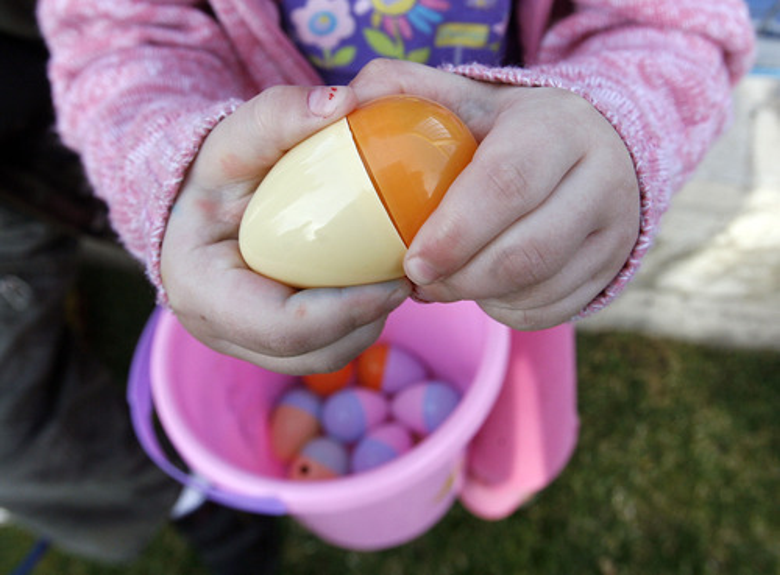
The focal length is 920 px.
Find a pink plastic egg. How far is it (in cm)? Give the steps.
Location: (294, 423)
Opposite edges: (280, 458), (308, 390)
Size in the image = sqrt((308 - 280)^2 + (458 - 390)^2) = 74 px
True size: about 3.9 cm
Distance = focal length * true size / size in the image = 920 * 3.9 / 74 = 48.5 cm
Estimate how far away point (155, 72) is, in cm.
35.7
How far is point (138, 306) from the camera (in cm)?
65.8
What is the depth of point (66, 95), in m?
0.37
